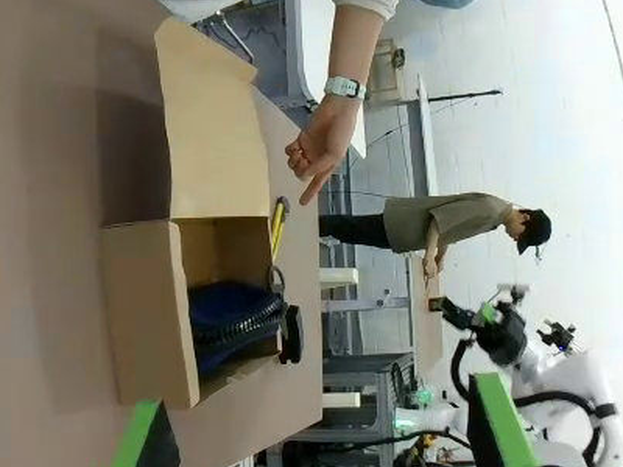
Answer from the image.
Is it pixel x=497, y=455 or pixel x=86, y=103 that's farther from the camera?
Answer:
pixel x=86, y=103
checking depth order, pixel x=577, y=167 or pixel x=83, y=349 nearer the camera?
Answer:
pixel x=83, y=349
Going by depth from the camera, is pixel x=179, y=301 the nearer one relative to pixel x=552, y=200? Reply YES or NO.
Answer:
YES.
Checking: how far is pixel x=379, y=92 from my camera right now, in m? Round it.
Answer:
4.56
